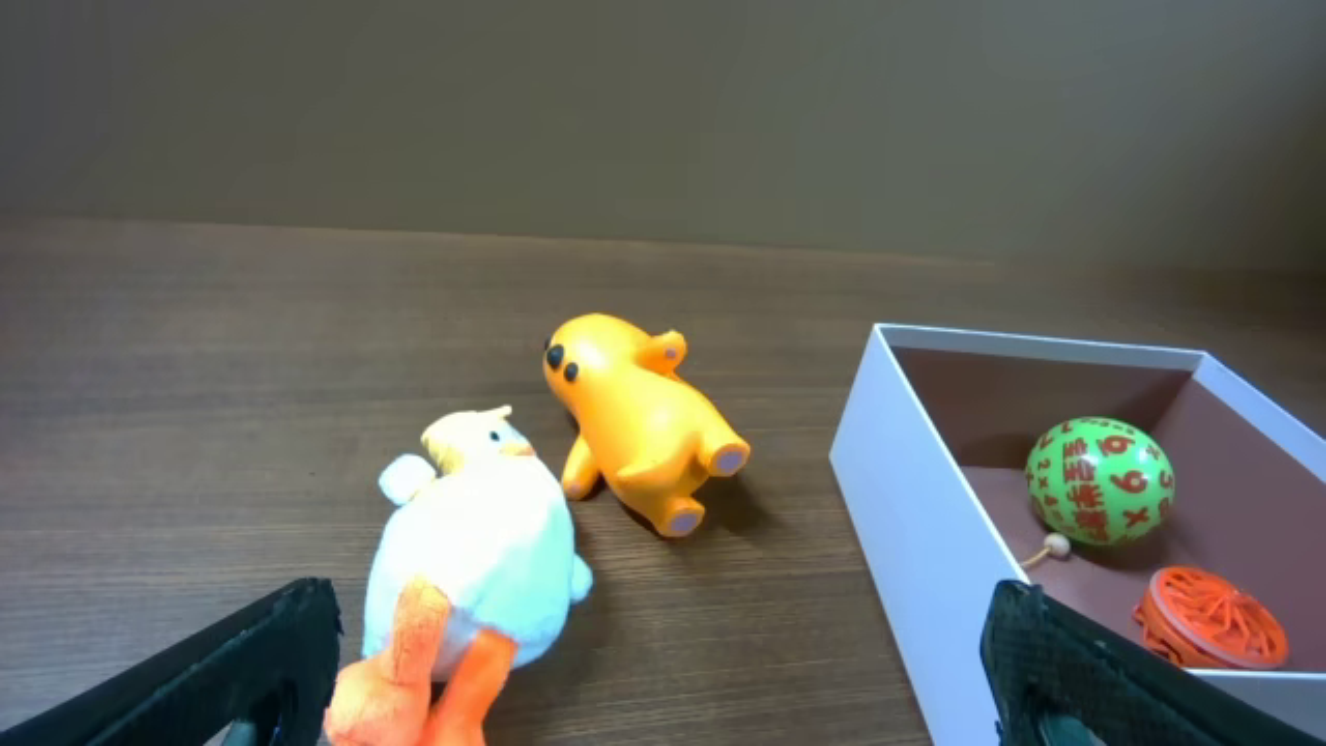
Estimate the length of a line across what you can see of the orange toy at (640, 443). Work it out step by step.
Real size ≈ 13.0 cm
Edges: (567, 322), (693, 529)
Size in pixels = √((693 − 567)² + (529 − 322)²) = 242 px
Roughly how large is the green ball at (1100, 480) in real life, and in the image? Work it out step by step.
Real size ≈ 6.3 cm
Edges: (1100, 417), (1100, 543)
Size in pixels = 543 − 417 = 126 px
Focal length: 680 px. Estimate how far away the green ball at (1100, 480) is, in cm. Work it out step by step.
Depth = focal length × real size ÷ size in pixels = 680 × 6.3 ÷ 126 = 34.0 cm
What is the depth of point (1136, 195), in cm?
68.0
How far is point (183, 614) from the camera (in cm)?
26.6
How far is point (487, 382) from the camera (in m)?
0.418
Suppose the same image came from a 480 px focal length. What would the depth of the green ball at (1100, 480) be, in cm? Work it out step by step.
Depth = focal length × real size ÷ size in pixels = 480 × 6.3 ÷ 126 = 24.0 cm
